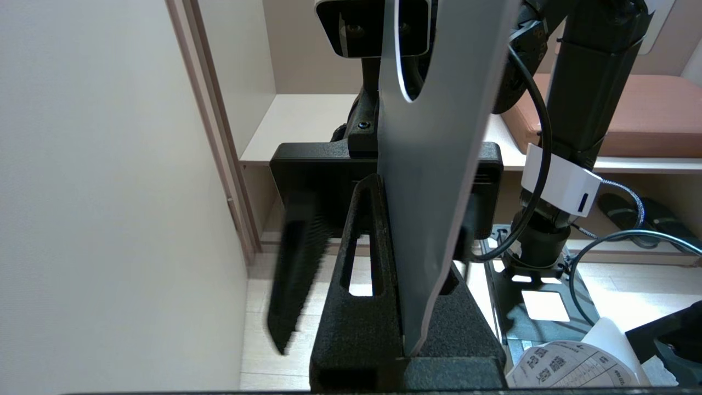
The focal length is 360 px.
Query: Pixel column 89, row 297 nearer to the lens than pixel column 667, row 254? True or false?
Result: true
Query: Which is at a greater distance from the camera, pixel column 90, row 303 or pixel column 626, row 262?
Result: pixel column 626, row 262
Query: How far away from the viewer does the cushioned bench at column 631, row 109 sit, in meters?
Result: 1.060
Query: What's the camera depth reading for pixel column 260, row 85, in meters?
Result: 1.218
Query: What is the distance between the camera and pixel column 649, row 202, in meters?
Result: 1.305
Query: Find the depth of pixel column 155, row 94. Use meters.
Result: 0.641
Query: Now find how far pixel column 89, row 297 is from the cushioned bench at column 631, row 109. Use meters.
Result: 1.370
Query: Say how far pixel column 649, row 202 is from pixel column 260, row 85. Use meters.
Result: 1.474
